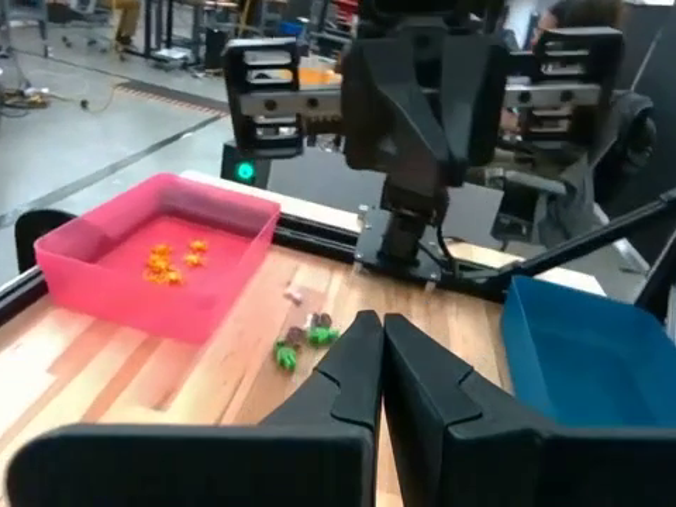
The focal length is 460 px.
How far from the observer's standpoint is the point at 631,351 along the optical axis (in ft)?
1.912

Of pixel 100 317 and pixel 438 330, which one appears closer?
pixel 100 317

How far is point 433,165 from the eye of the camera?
0.157 m

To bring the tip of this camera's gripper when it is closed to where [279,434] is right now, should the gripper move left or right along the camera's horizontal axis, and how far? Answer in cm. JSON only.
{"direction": "left", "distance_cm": 1.6}

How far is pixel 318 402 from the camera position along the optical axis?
6.3 centimetres

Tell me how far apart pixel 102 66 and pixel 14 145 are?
259.6 centimetres

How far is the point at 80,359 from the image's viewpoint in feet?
1.355

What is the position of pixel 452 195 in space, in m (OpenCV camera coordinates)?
(0.403, -0.205, 1.599)

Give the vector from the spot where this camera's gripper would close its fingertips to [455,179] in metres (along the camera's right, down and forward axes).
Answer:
(0.029, -0.045, 0.047)

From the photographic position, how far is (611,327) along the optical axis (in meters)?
0.599

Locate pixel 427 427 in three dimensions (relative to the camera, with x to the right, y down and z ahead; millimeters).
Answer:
(13, 26, 67)

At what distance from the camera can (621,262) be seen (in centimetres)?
298.9

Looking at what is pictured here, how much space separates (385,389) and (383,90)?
0.137 m

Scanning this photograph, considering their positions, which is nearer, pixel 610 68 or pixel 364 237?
pixel 610 68

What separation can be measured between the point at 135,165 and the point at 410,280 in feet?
9.238

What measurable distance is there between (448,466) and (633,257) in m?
3.627

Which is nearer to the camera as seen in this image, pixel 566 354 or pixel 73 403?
pixel 73 403

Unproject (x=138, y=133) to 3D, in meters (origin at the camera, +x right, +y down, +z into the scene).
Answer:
(-1.543, -0.933, 3.547)

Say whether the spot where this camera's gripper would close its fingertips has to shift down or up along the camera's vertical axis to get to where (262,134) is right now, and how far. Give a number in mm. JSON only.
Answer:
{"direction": "up", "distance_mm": 83}

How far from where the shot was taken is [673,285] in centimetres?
59.9

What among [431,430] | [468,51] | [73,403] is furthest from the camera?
[73,403]

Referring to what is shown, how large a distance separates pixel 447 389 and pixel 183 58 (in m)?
6.253

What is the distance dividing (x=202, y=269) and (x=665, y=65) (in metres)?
3.916

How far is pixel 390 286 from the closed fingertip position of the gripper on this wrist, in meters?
0.535

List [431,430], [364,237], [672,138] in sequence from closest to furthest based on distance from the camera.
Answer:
[431,430] < [364,237] < [672,138]

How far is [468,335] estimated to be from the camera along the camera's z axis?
572 millimetres

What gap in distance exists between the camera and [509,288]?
59.0 centimetres
